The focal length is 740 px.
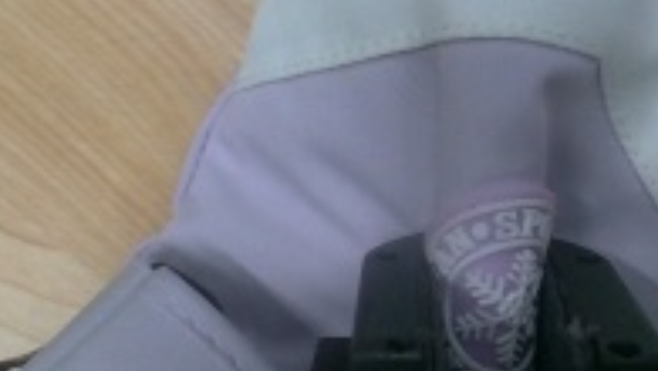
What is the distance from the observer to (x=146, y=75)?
174 millimetres

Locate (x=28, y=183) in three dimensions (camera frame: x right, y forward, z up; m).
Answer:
(-0.066, 0.171, 0.000)

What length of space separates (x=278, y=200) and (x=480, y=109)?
0.133ft

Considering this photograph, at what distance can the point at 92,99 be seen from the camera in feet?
0.572

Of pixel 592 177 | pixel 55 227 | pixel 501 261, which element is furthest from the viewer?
pixel 55 227

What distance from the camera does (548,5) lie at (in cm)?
10.0

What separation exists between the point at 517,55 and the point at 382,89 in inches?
0.81

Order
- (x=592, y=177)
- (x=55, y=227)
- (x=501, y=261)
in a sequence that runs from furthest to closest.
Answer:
1. (x=55, y=227)
2. (x=592, y=177)
3. (x=501, y=261)

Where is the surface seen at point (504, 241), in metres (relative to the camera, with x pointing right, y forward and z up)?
(0.022, 0.090, -0.007)

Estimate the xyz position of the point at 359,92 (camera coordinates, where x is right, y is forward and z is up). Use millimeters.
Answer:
(5, 111, 13)

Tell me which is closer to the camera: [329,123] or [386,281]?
[386,281]

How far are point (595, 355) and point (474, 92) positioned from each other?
4.0cm

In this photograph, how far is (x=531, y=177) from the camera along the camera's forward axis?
0.092 metres

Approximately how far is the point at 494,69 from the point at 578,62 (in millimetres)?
12

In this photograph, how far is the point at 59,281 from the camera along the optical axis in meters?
0.164

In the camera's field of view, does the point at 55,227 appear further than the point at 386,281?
Yes

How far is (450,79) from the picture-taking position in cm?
9.9

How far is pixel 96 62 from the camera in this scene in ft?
0.579

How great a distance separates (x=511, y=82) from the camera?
3.80 inches

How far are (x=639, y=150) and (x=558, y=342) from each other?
0.143ft

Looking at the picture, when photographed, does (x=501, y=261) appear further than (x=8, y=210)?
No

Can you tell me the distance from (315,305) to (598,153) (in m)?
0.054

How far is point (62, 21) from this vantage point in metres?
0.181
